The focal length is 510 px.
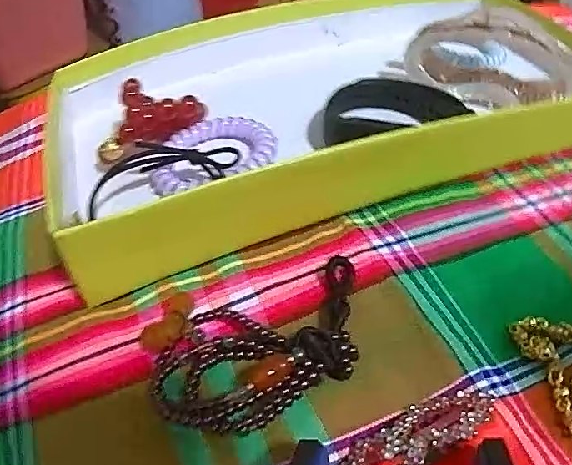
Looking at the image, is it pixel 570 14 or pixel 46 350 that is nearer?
pixel 46 350

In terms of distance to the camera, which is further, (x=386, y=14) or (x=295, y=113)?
(x=386, y=14)

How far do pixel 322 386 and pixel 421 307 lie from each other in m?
0.04

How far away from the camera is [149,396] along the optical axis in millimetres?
144

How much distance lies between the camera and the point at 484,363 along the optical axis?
0.14 m

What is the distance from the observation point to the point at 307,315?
0.16 meters

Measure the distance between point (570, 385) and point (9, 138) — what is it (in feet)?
1.02

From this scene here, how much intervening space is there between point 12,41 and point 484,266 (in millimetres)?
839

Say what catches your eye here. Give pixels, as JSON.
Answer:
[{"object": "sparkly rhinestone chain", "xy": [412, 447]}]

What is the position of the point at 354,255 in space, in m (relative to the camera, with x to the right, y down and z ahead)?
(0.024, 0.008, 0.175)

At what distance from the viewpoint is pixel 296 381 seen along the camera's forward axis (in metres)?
0.14

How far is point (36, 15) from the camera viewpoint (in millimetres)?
719

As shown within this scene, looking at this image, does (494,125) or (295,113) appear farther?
(295,113)

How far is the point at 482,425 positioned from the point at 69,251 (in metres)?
0.13

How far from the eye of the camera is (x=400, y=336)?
0.15m

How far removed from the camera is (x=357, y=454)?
0.12m

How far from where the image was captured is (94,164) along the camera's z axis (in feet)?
0.77

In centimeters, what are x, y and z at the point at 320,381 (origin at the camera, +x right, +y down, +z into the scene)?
(0.9, 4.2, 14.1)
